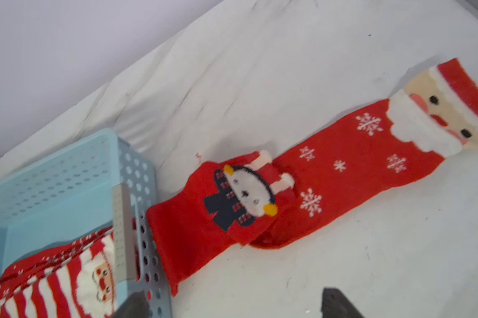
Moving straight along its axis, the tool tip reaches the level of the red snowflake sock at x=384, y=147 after 6.8 in.
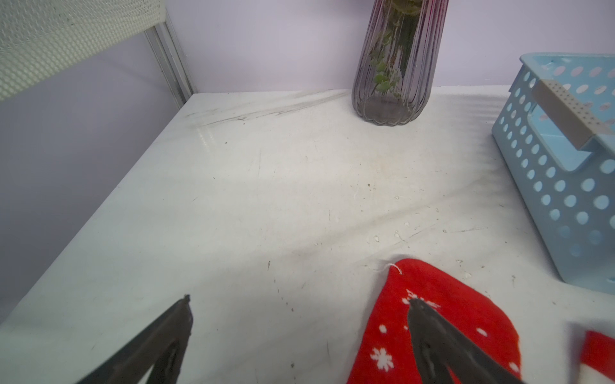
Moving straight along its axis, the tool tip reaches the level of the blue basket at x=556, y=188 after 3.4 in.
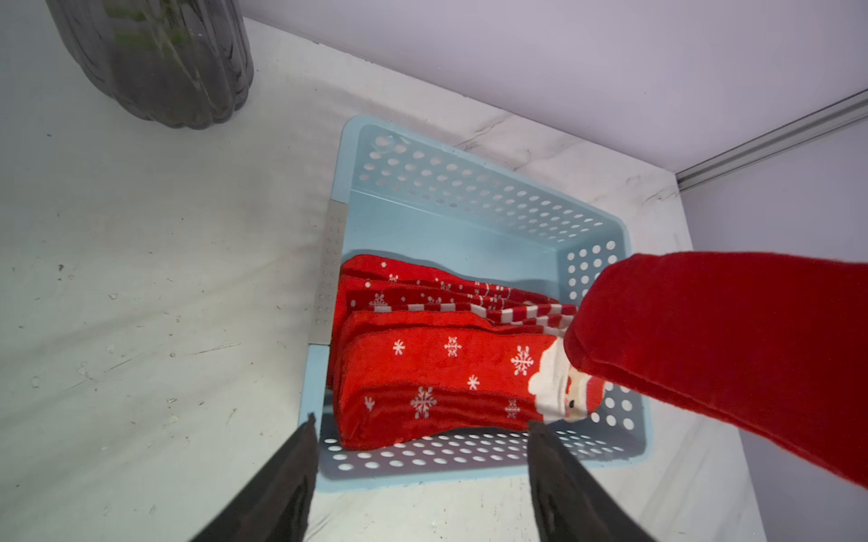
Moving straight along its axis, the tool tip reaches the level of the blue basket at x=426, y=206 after 9.1 in.
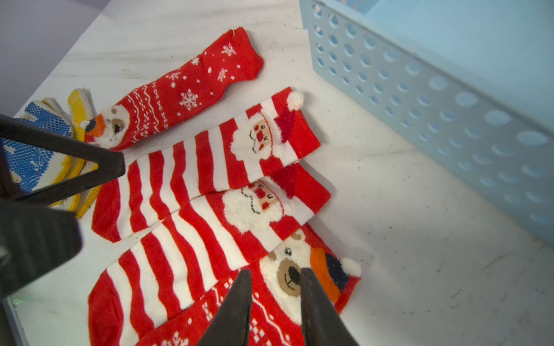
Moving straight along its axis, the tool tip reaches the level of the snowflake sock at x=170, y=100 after 7.3 in.
